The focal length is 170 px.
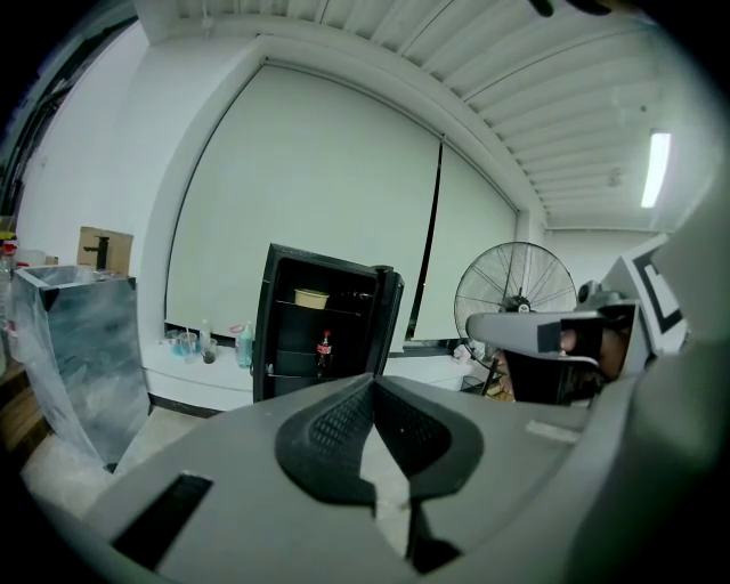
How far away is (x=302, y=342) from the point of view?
2.575ft

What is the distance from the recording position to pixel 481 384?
5.376 ft

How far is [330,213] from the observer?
1.02 metres

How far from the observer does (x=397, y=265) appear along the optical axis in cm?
125.6

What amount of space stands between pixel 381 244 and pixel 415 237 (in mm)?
317

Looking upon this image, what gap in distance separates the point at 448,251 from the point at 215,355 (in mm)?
1919

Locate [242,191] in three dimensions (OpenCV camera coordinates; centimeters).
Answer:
(-73.0, -59.1, 79.6)

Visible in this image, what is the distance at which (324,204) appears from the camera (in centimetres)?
99.7

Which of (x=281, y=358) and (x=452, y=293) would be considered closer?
(x=281, y=358)

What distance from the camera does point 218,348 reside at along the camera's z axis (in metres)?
0.88

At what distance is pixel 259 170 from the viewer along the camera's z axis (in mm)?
812

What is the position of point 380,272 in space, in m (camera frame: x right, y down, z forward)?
(0.046, -0.066, 0.574)

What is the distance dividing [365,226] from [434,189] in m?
0.78

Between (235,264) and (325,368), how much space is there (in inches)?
30.36

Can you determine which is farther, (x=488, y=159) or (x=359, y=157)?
(x=488, y=159)

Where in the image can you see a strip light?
(656, 168)

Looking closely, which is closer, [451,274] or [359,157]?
[359,157]

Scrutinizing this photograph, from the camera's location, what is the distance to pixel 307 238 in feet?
3.24
